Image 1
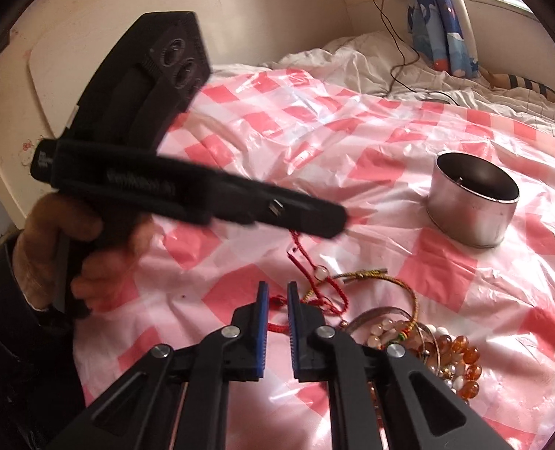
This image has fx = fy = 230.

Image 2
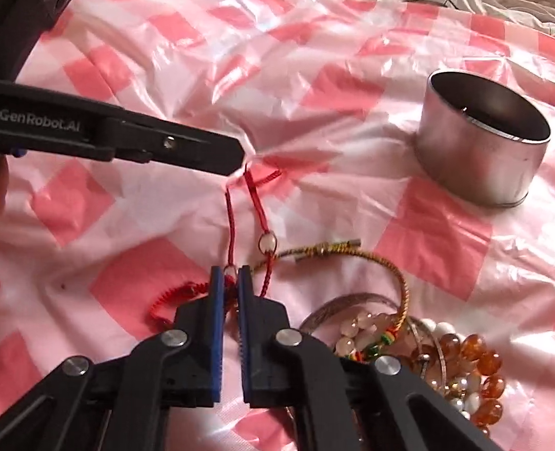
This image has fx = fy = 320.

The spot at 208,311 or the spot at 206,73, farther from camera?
The spot at 206,73

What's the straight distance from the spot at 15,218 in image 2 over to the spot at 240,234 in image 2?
6.8in

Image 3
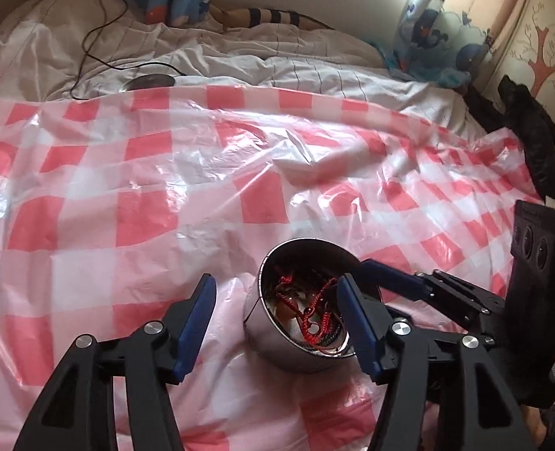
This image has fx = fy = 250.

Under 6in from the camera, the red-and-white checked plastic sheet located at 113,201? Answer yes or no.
No

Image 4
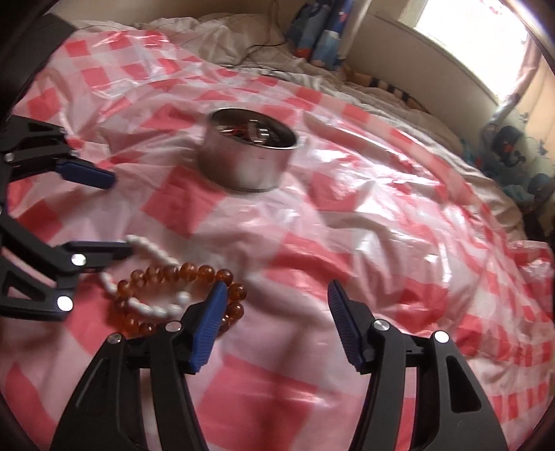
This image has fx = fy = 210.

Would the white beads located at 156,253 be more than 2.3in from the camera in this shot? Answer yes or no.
Yes

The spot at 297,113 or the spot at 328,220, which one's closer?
The spot at 328,220

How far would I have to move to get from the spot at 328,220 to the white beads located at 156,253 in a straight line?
6.0in

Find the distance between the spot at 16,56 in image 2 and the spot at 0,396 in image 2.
6.9in

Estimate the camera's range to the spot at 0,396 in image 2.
3.9in

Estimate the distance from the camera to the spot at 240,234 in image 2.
6.5in

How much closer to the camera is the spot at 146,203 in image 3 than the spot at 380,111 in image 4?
12.9in

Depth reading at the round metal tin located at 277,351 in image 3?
6.1in

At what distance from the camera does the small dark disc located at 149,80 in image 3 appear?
13.3in

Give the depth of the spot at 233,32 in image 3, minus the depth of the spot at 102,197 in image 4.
15.9in

